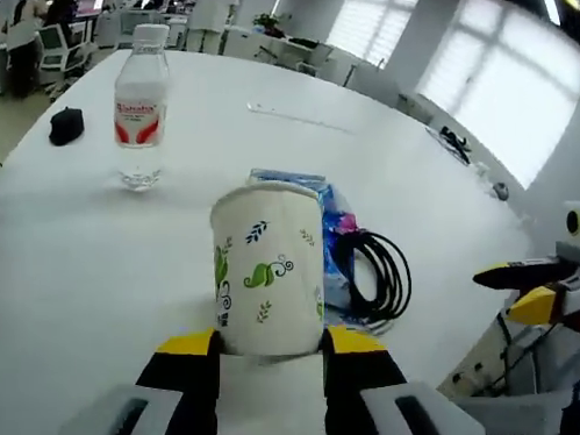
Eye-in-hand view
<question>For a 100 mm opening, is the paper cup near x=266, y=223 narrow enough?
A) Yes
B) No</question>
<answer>A</answer>
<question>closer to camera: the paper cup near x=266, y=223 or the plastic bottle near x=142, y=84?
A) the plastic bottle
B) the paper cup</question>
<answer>B</answer>
